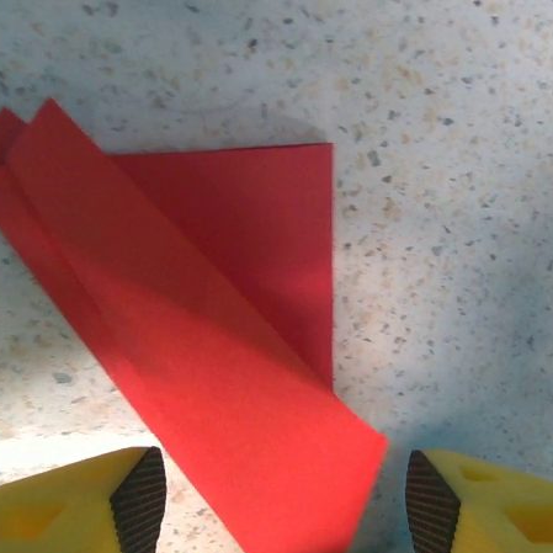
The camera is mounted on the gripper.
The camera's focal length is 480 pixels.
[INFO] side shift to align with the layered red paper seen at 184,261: 0.9 inches left.
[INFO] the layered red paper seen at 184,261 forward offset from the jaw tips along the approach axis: 1.4 inches.
